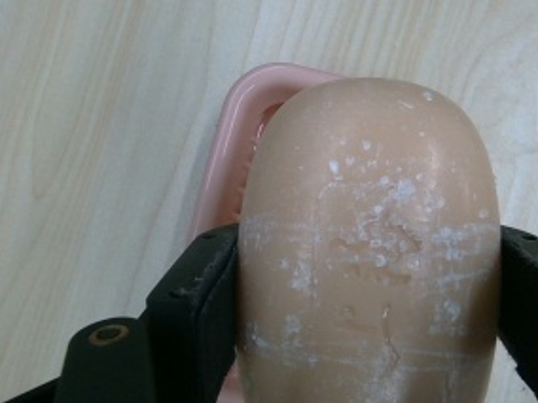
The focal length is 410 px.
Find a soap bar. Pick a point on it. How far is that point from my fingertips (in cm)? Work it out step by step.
Where the fingertips would meet: pixel (362, 254), depth ≈ 11.4 cm
Soap bar: pixel (370, 231), depth ≈ 7.4 cm
Forward = object depth - fingertip depth = 7.4 - 11.4 = -4.0 cm
Right of the fingertips ≈ -0.2 cm
Down from the fingertips ≈ -0.7 cm
Total distance = sqrt(forward^2 + right^2 + down^2) = sqrt((-4.0)^2 + (-0.2)^2 + (-0.7)^2) = 4.1 cm
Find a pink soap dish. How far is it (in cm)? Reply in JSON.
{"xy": [275, 80], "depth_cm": 14.3}
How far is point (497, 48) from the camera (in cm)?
17.4
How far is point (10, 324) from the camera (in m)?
0.17
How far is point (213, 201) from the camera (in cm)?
14.1
